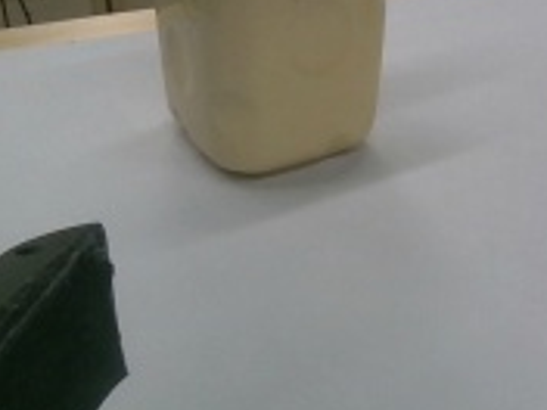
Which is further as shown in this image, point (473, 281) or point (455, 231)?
point (455, 231)

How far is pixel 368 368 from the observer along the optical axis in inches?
8.26

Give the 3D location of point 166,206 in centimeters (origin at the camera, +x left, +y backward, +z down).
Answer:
(4.3, -28.4, 0.1)

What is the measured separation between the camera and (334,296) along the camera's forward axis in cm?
23.7

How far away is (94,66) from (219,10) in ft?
0.55

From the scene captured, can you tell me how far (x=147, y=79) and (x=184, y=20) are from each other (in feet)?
0.38

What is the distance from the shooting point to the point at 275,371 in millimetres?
210

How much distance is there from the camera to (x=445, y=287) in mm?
239

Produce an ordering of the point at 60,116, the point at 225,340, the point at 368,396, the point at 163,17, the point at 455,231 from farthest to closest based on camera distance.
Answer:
the point at 60,116
the point at 163,17
the point at 455,231
the point at 225,340
the point at 368,396

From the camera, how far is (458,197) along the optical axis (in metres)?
0.28

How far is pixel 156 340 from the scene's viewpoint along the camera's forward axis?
0.733ft

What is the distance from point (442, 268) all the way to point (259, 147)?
92mm

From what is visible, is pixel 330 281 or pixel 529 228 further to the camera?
pixel 529 228

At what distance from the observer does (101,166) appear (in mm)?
310

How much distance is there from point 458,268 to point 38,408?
0.642 ft

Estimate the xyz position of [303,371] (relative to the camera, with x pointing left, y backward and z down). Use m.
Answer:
(-0.010, -0.210, 0.052)

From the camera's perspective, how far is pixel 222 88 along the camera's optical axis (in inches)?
10.69

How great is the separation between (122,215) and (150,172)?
0.03 meters

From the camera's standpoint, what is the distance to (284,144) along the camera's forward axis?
0.952 feet

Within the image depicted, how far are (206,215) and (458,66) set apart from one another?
204 millimetres

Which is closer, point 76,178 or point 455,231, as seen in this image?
point 455,231

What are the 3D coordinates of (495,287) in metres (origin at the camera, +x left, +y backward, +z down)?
(-0.081, -0.238, 0.030)

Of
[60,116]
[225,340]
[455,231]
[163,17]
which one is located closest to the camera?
[225,340]
